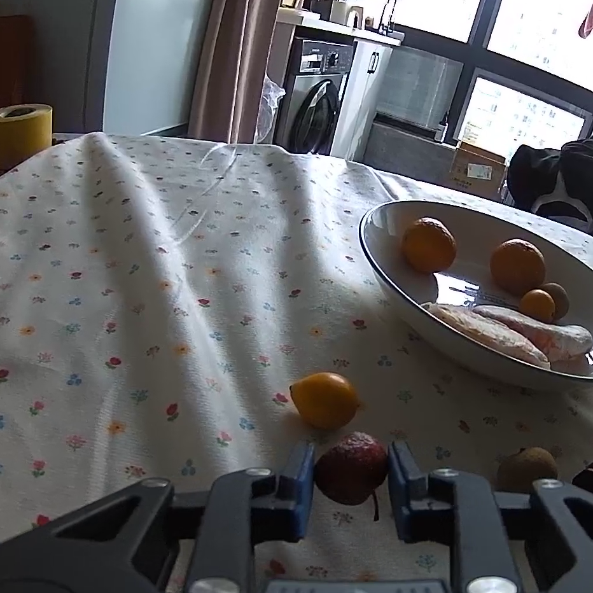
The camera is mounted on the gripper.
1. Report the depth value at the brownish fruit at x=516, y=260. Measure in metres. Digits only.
0.338
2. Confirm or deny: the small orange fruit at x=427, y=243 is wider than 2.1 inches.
No
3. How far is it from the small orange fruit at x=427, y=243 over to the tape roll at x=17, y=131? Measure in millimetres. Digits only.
399
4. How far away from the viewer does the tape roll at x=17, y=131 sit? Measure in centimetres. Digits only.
33.9
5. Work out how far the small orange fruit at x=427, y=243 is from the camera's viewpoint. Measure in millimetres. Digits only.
318
